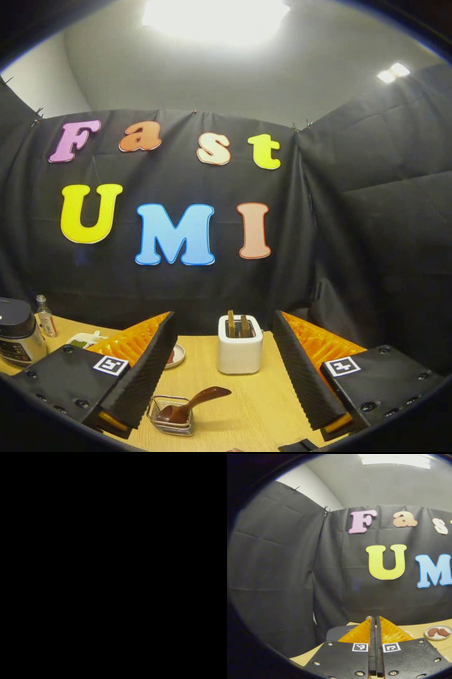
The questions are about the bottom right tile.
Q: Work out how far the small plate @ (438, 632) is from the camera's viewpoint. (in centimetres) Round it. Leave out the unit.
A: 24
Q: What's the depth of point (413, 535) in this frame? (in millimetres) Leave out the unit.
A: 673
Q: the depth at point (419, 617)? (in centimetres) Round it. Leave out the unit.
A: 52
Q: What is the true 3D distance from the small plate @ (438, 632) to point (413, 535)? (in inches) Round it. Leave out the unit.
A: 37
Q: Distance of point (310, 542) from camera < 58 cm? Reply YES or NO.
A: NO
